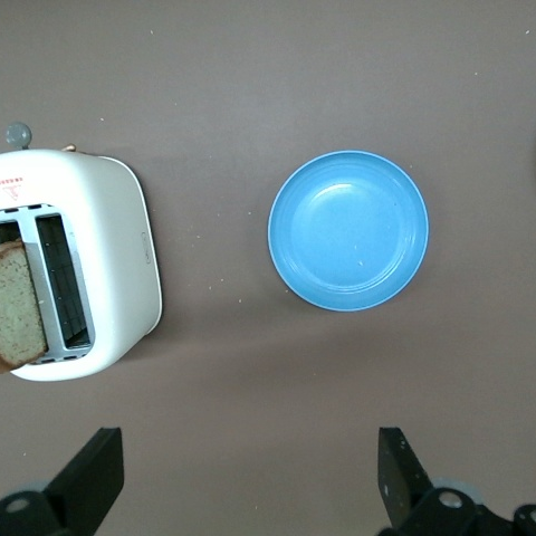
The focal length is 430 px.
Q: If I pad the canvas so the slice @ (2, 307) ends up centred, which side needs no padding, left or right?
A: right
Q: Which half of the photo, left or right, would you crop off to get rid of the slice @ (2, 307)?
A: left
